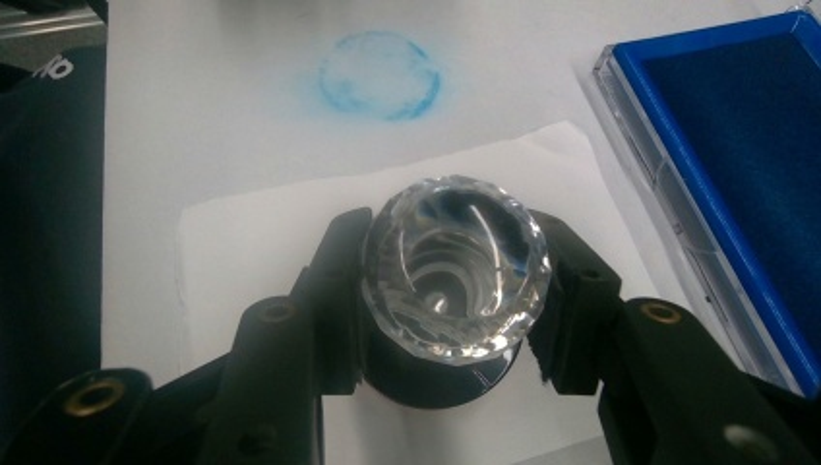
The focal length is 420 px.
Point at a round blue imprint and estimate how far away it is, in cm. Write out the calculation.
Position in the image: (378, 72)
Edges: (320, 75), (438, 75)
Size in the image = 438 − 320 = 118 px
Actual size ≈ 4.8 cm
Depth = focal length × actual size / size in the image = 420 × 4.8 / 118 = 17.1 cm
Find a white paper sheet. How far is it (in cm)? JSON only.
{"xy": [252, 233], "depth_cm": 14.3}
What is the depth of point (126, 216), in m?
0.144
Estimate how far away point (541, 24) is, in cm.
18.2
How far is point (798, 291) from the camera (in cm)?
12.6
